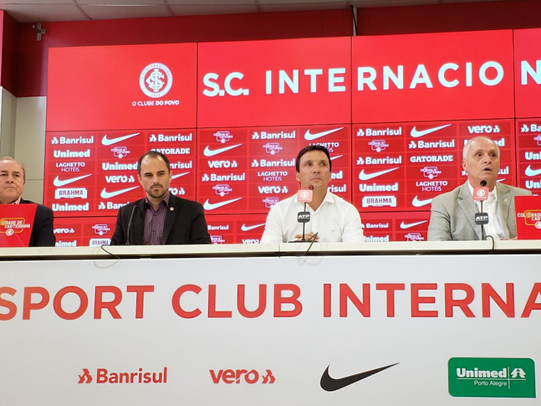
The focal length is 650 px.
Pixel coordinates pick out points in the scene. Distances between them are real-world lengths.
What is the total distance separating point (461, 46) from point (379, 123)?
0.75 meters

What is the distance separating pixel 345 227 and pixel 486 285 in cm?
110

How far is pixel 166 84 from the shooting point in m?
4.55

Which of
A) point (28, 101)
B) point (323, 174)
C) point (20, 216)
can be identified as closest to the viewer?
point (20, 216)

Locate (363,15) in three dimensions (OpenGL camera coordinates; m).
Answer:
(0.74, 1.48, -5.11)

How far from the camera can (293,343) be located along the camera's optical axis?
224 cm

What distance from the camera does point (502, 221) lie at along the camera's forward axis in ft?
10.4

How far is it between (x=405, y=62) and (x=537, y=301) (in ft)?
8.39

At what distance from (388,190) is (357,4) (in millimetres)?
1642

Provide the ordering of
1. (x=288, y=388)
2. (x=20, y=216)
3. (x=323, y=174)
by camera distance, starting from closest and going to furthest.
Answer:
(x=288, y=388), (x=20, y=216), (x=323, y=174)

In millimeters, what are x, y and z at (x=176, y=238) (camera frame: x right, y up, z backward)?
(-482, -181, -3322)

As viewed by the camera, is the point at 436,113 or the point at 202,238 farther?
the point at 436,113

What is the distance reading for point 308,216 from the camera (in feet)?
8.45

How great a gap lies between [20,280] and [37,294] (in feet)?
0.30

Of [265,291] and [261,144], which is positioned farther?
[261,144]

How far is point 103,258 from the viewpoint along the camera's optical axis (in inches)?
94.9

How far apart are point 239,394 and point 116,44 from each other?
3780mm

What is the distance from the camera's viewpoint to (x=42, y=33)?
5.33 m

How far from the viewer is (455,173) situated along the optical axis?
4.22m

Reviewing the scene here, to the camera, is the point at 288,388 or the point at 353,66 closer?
the point at 288,388

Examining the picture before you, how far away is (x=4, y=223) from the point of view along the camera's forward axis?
2614 millimetres

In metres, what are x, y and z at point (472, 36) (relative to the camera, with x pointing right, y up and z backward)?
(1.35, 1.11, -4.33)

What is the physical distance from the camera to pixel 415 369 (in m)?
2.17
